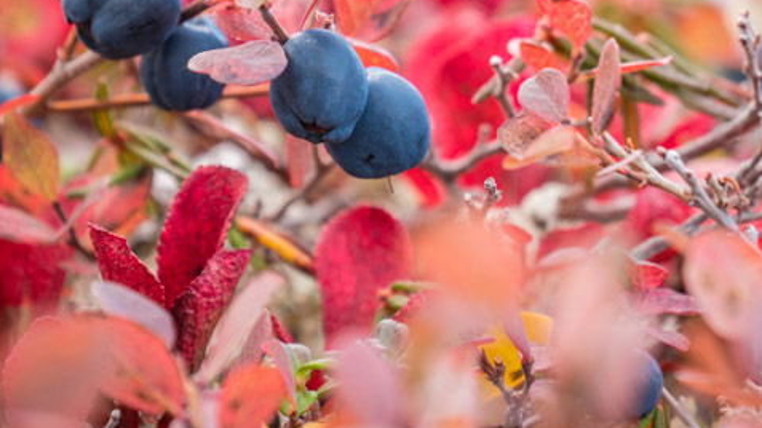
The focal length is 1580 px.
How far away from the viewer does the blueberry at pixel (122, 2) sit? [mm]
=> 124
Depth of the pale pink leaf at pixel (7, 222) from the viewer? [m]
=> 0.135
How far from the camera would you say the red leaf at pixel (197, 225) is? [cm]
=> 13.2
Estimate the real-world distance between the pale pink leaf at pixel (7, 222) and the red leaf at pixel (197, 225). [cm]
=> 1.7
